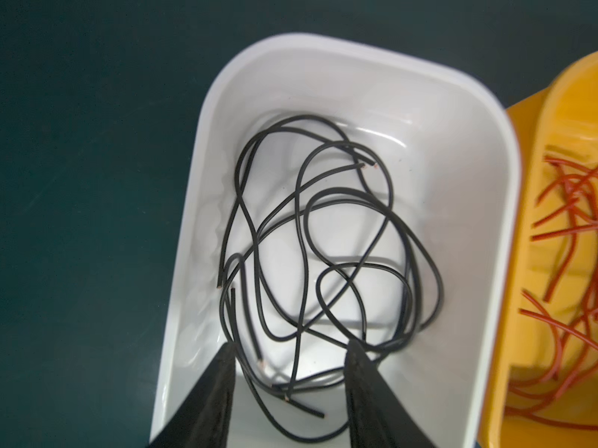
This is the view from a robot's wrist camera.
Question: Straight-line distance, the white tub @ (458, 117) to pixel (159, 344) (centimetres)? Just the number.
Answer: 23.9

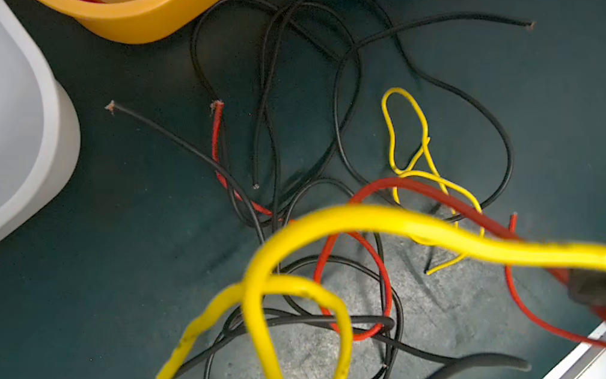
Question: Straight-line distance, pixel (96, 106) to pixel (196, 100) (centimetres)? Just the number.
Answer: 5.6

